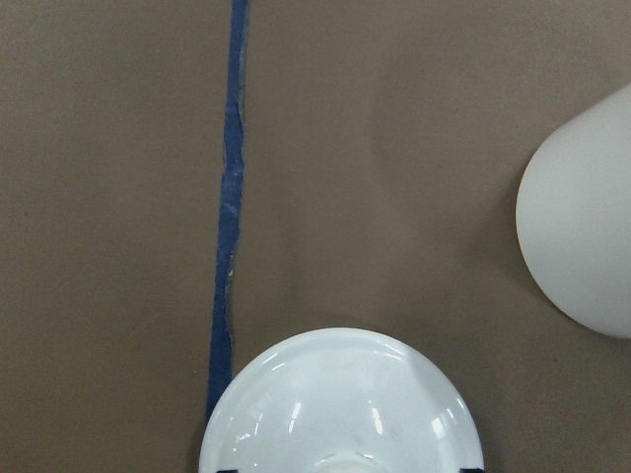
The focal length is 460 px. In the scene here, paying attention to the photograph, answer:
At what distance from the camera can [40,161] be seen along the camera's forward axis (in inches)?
7.81

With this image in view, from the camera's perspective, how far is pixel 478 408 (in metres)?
0.189

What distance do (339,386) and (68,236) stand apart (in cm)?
13.0

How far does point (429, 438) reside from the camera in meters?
0.172

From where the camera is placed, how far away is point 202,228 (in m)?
0.196

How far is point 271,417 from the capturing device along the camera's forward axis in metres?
0.173

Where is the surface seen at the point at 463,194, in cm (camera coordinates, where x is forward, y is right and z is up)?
(19.9, 6.4, 1.9)

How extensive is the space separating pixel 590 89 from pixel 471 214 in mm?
79

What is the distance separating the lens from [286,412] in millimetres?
173

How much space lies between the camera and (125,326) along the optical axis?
192 millimetres

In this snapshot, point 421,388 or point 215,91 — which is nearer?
point 421,388

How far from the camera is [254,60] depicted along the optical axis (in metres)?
0.203

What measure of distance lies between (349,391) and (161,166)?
12.3 centimetres

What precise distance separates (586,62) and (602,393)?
0.475ft

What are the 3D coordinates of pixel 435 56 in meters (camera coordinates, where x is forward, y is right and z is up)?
(0.204, 0.054, 0.081)

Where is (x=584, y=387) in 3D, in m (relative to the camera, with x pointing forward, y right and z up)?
(0.191, 0.112, -0.062)

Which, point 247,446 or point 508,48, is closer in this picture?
point 247,446

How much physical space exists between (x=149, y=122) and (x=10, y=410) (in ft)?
0.439

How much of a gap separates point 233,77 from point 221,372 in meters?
0.128

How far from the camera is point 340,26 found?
0.205 meters
